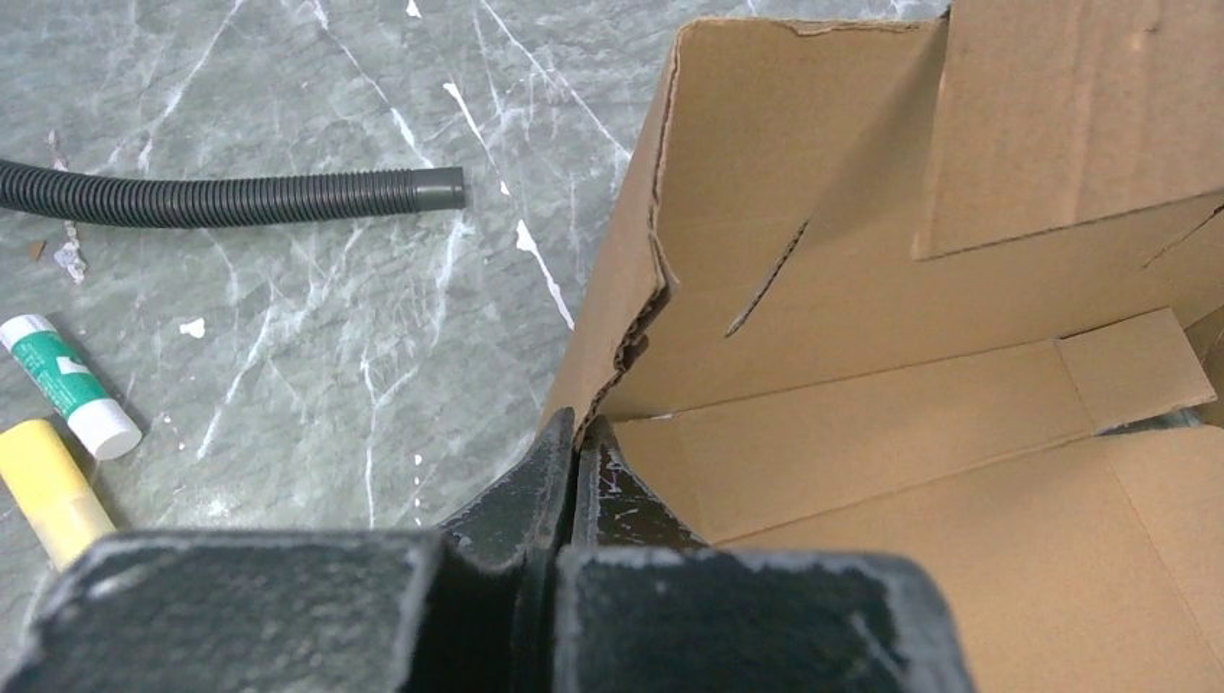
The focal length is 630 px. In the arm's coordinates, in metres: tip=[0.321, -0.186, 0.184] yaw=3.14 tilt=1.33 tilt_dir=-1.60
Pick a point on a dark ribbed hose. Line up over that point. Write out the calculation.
Dark ribbed hose: pixel (52, 194)
Going straight down, the gripper lands at: (584, 423)
Gap right in the image: about -0.266 m
Gap up in the image: about 0.157 m
Image right, in the arm's axes = (cos(yaw), sin(yaw)) = (cos(3.14), sin(3.14)) = (-1.000, 0.002)
Image up, in the arm's axes = (-sin(yaw), cos(yaw)) = (-0.002, -1.000)
Move = gap right * image right + gap up * image up = -0.266 * (-1.000, 0.002) + 0.157 * (-0.002, -1.000) = (0.266, -0.158) m
New position = tip + move = (0.321, -0.186) + (0.266, -0.158) = (0.587, -0.344) m
Distance to move = sqrt(0.266^2 + (-0.158)^2) = 0.309 m
Lined up before the move (within 0.02 m)? 0.309 >= 0.02, so no
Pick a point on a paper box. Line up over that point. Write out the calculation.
Paper box: pixel (907, 275)
Going straight down, the gripper lands at: (584, 423)
Gap right in the image: about 0.121 m
Gap up in the image: about 0.077 m
Image right, in the arm's axes = (cos(yaw), sin(yaw)) = (cos(3.14), sin(3.14)) = (-1.000, 0.002)
Image up, in the arm's axes = (-sin(yaw), cos(yaw)) = (-0.002, -1.000)
Move = gap right * image right + gap up * image up = 0.121 * (-1.000, 0.002) + 0.077 * (-0.002, -1.000) = (-0.121, -0.077) m
New position = tip + move = (0.321, -0.186) + (-0.121, -0.077) = (0.200, -0.263) m
Distance to move = sqrt((-0.121)^2 + (-0.077)^2) = 0.143 m
Lined up before the move (within 0.02 m)? 0.143 >= 0.02, so no
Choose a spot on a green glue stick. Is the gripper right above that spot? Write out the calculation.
Green glue stick: pixel (100, 422)
Going straight down, the gripper lands at: (584, 423)
Gap right in the image: about -0.208 m
Gap up in the image: about 0.039 m
Image right, in the arm's axes = (cos(yaw), sin(yaw)) = (cos(3.14), sin(3.14)) = (-1.000, 0.002)
Image up, in the arm's axes = (-sin(yaw), cos(yaw)) = (-0.002, -1.000)
Move = gap right * image right + gap up * image up = -0.208 * (-1.000, 0.002) + 0.039 * (-0.002, -1.000) = (0.208, -0.039) m
New position = tip + move = (0.321, -0.186) + (0.208, -0.039) = (0.529, -0.225) m
Distance to move = sqrt(0.208^2 + (-0.039)^2) = 0.212 m
Lined up (within 0.02 m)? 0.212 >= 0.02, so no
